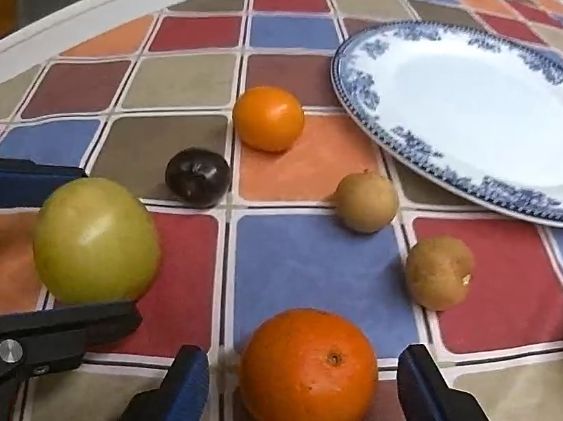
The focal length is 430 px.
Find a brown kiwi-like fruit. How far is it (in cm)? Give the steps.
Pixel: (439, 264)
Edges: (429, 309), (446, 236)
Apparent span = √((446 - 429)² + (309 - 236)²) = 75 px
True span ≈ 2.7 cm
Distance from the camera = focal length × true span / apparent span = 430 × 2.7 / 75 = 15.5 cm
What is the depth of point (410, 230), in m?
0.185
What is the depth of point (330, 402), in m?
0.108
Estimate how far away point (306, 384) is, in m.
0.108
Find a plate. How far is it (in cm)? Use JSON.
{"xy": [493, 118], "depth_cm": 24.2}
